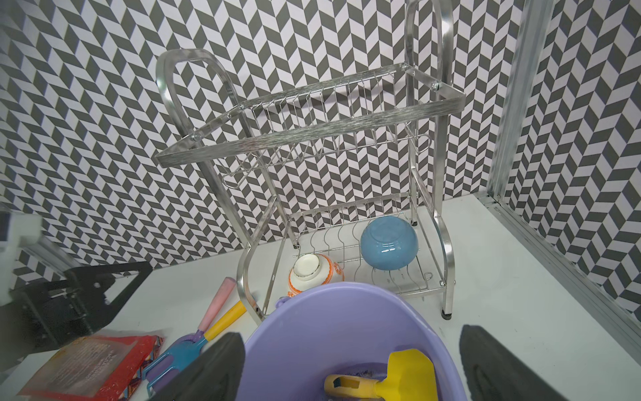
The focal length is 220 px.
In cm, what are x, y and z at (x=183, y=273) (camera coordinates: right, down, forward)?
(-41.8, 16.4, 60.6)

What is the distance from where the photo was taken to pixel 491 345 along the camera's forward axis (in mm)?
76

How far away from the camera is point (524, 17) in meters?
0.406

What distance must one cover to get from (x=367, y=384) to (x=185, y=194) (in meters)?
0.553

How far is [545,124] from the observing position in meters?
0.448

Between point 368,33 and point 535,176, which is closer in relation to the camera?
point 368,33

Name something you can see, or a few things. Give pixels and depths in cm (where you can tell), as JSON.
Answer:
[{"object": "dish rack", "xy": [312, 129]}, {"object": "yellow spade", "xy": [409, 373], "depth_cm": 23.1}]

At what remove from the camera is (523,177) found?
531mm

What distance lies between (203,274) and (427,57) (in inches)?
27.70

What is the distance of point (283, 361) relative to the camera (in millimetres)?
256

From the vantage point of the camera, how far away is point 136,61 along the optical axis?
397mm

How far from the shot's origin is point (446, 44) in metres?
0.224

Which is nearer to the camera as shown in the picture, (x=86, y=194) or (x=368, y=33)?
(x=368, y=33)

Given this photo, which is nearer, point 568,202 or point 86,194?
point 568,202

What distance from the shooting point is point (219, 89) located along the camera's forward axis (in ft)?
1.431

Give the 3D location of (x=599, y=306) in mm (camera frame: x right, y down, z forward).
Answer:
(438, 150, 371)

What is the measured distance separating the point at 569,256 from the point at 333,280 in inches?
18.53

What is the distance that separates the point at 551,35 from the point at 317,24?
41.4cm
